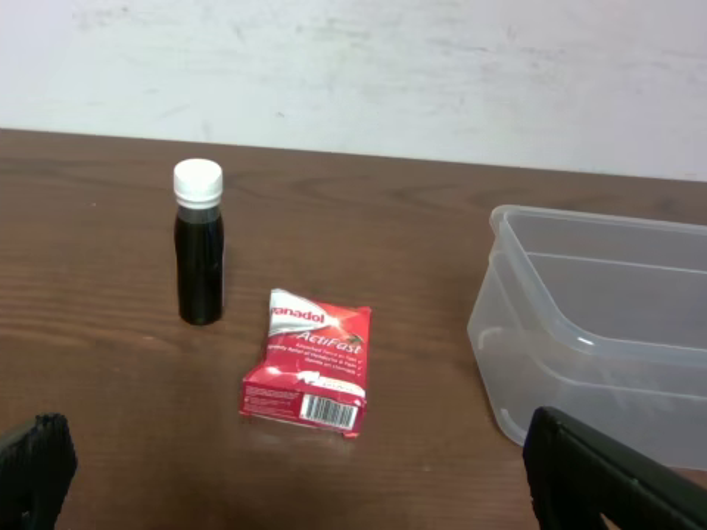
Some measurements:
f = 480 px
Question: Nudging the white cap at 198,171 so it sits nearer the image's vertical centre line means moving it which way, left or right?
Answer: right

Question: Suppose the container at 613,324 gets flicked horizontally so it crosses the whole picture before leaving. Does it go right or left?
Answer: left

